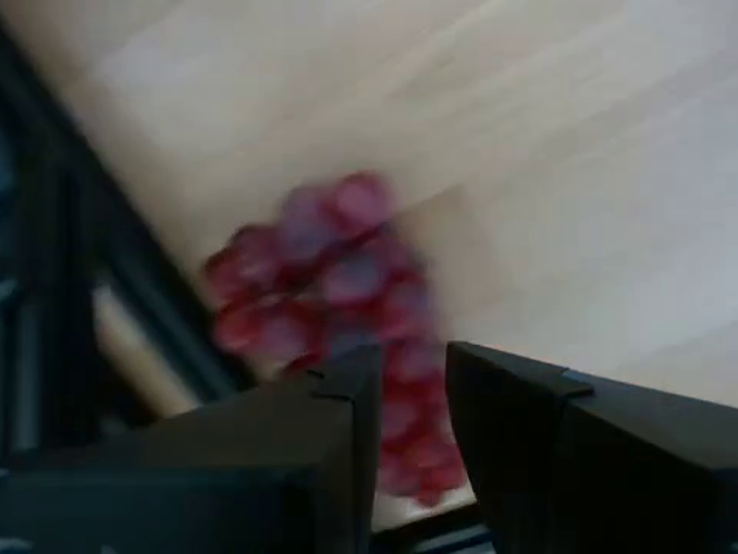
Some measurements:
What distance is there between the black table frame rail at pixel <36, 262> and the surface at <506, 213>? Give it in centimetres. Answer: Roughly 15.1 cm.
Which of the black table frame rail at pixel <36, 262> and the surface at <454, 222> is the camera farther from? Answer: The surface at <454, 222>.
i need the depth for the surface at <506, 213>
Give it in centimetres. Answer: Roughly 17.7 cm.
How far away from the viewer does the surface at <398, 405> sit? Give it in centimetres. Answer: Roughly 16.6 cm.
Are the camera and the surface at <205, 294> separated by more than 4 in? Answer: Yes.
